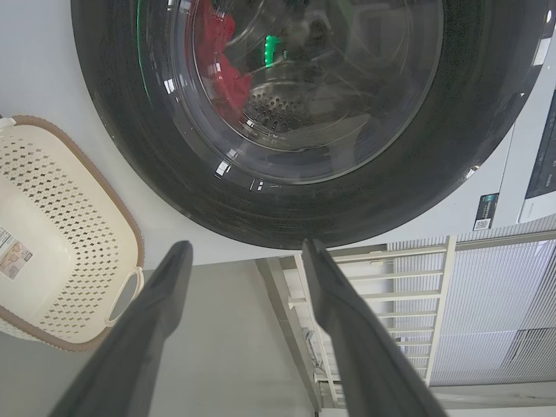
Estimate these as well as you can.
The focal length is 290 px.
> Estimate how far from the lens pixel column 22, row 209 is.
16.0 in
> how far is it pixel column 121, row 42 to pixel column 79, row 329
15.3 in
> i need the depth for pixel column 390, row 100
14.8 in
